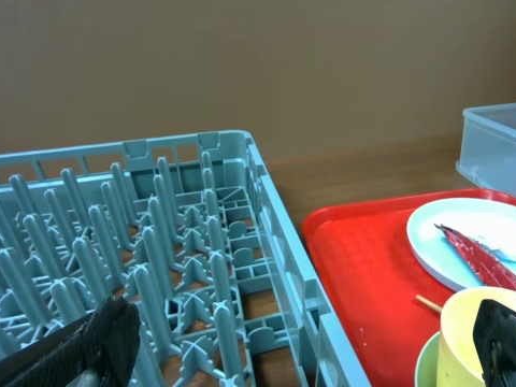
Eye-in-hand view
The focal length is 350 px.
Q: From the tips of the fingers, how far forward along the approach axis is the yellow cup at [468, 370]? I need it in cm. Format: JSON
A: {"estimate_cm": 4.8}
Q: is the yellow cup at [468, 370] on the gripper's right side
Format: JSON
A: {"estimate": true}
